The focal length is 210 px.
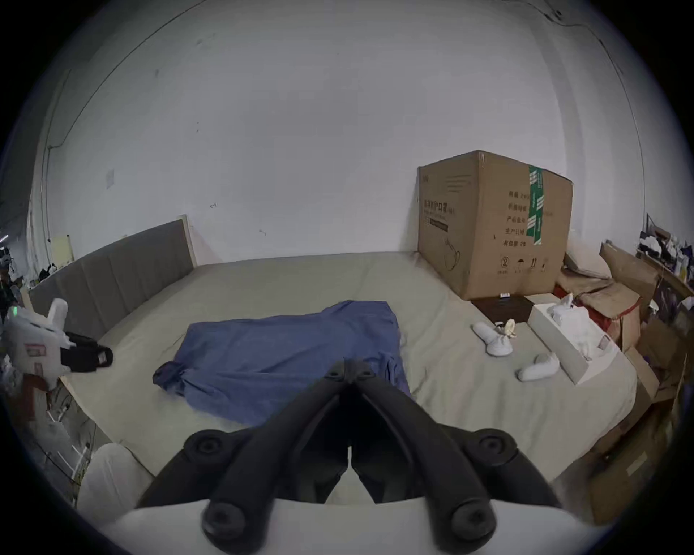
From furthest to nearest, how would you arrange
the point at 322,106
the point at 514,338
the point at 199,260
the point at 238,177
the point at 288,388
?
the point at 199,260 > the point at 238,177 > the point at 322,106 > the point at 514,338 > the point at 288,388

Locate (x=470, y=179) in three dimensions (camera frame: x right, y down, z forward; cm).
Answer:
(38.9, -30.9, 52.1)

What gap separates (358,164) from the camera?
100.0 centimetres

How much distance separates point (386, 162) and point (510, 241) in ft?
2.479

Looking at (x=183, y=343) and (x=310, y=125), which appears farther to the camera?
(x=310, y=125)

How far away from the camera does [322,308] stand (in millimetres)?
633

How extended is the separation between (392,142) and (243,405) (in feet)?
4.082

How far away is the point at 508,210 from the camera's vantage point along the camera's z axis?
499mm

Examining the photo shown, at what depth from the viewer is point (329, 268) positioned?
961mm

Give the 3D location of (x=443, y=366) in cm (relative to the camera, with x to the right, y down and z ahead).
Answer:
(20.8, 19.1, 38.4)

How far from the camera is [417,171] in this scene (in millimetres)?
1004

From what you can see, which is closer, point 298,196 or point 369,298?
point 369,298

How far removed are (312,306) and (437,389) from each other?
0.446 meters

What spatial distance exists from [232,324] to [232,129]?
3.724 ft

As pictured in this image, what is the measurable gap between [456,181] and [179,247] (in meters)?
1.543

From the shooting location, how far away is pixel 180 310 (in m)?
0.645

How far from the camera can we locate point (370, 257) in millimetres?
1090

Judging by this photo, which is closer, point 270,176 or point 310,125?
point 310,125

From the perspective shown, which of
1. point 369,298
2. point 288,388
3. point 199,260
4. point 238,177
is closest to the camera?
point 288,388

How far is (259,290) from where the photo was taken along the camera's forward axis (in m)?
0.779

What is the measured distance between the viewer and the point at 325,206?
1.092m

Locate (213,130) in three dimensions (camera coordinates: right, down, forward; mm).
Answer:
(-837, -925, 883)

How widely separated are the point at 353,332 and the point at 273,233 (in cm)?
88.4
